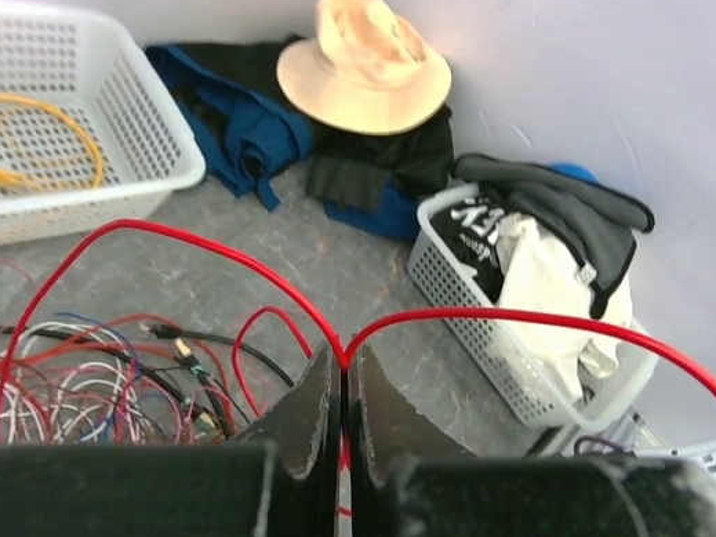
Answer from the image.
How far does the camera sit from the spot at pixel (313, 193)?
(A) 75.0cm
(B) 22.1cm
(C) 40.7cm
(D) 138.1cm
(A) 75.0cm
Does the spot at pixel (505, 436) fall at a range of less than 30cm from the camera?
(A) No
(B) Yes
(A) No
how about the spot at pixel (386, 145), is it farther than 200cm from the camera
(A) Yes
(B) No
(B) No
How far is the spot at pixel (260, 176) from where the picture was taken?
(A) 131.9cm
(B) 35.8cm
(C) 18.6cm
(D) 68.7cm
(D) 68.7cm
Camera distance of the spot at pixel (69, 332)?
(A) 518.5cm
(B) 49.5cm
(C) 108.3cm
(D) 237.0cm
(B) 49.5cm
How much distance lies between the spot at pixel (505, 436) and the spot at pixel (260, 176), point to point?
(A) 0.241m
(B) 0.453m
(B) 0.453m
